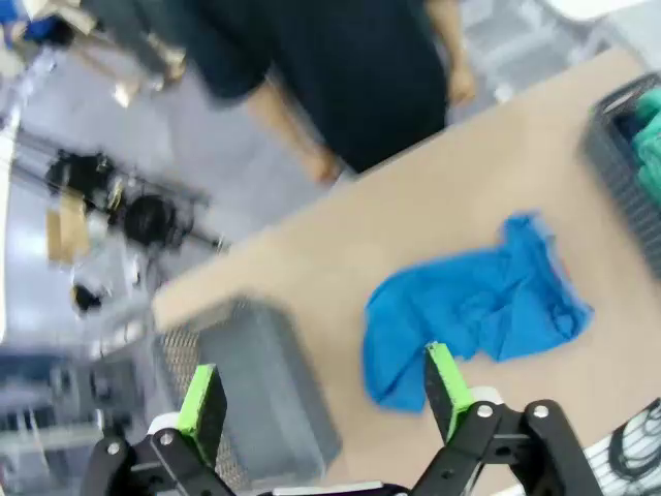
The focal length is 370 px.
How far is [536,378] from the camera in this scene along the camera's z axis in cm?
49.1

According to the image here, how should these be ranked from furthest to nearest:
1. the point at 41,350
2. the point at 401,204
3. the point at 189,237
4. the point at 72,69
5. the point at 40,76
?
the point at 40,76, the point at 72,69, the point at 41,350, the point at 189,237, the point at 401,204

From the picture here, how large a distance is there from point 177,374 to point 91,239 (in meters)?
1.62

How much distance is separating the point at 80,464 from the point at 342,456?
2.38m

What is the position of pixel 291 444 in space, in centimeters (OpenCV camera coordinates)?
(-6.5, 32.9, 58.1)

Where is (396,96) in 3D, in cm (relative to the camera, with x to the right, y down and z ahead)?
(12.2, -28.6, 63.9)

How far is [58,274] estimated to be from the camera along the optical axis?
2.27 m

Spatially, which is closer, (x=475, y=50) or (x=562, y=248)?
(x=562, y=248)

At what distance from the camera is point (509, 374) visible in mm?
507

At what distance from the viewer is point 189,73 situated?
6.968 ft

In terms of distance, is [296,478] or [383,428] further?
[383,428]

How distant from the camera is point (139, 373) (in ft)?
5.77

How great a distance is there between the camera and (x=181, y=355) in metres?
0.61

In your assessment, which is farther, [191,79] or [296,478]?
[191,79]

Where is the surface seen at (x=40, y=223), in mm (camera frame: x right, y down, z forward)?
(-2473, -247, 2512)

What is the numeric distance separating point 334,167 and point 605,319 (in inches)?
24.88

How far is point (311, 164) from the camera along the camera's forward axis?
2.640 ft

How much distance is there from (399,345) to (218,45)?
1.666 ft

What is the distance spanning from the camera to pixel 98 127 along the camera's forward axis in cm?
234.8

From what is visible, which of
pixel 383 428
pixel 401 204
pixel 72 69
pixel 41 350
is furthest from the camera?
pixel 72 69

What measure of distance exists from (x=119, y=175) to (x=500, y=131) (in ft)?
4.31

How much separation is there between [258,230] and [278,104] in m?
1.07

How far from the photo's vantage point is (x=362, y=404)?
56.6cm
